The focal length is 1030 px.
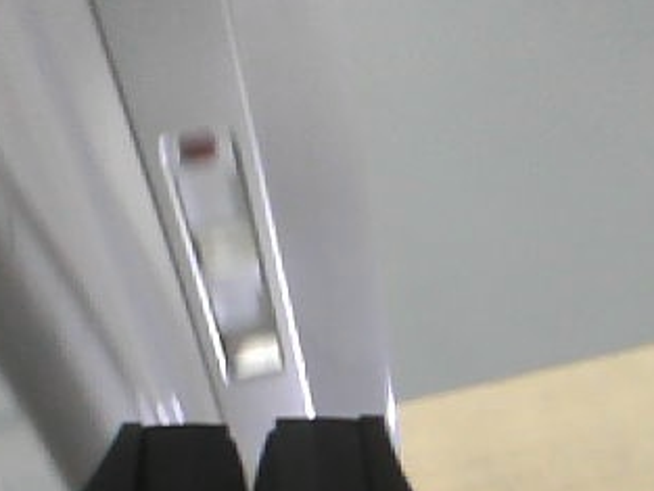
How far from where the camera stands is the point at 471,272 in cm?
150.7

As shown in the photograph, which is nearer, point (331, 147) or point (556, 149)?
point (331, 147)

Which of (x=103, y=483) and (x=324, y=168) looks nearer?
(x=103, y=483)

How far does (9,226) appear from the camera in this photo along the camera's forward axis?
200mm

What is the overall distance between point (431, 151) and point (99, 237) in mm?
1470

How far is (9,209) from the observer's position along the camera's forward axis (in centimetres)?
20.0

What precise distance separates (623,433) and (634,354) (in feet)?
0.41

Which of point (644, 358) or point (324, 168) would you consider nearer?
point (324, 168)

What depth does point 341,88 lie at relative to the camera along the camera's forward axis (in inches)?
10.69

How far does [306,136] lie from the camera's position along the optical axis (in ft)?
0.91

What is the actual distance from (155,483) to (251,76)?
0.17 m

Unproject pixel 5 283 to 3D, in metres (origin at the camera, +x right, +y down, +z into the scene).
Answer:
(-0.066, 0.008, 0.205)

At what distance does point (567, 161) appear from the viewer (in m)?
1.65

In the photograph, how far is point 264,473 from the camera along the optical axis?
4.23 inches

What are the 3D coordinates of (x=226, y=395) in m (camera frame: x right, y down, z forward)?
(-0.032, 0.048, 0.327)

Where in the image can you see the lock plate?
(212, 222)

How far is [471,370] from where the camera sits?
1.38 m

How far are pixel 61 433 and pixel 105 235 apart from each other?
5.3cm
